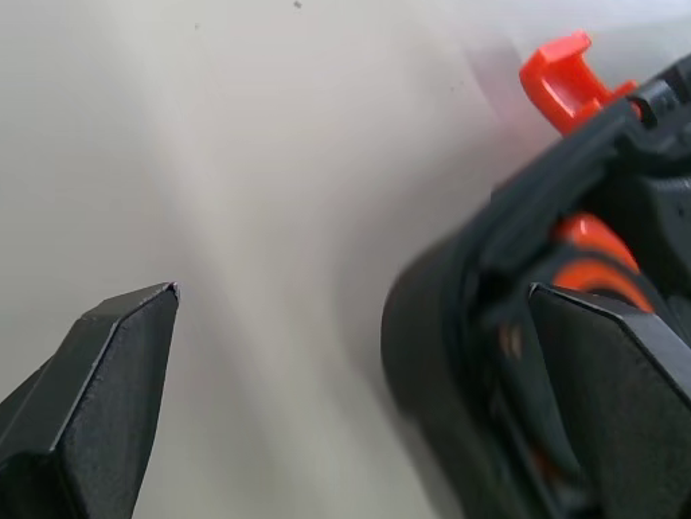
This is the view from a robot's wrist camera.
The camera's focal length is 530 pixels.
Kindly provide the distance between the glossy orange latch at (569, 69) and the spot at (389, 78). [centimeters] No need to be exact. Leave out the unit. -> 6
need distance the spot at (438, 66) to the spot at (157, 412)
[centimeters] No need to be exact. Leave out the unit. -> 14
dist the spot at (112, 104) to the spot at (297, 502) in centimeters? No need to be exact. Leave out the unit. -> 10
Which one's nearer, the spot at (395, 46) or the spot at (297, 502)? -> spot at (297, 502)
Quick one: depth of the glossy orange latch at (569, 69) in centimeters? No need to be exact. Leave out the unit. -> 17
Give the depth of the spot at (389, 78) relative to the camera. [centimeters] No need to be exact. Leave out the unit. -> 16
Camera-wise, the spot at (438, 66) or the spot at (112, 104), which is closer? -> spot at (112, 104)
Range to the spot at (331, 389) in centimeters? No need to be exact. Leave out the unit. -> 13
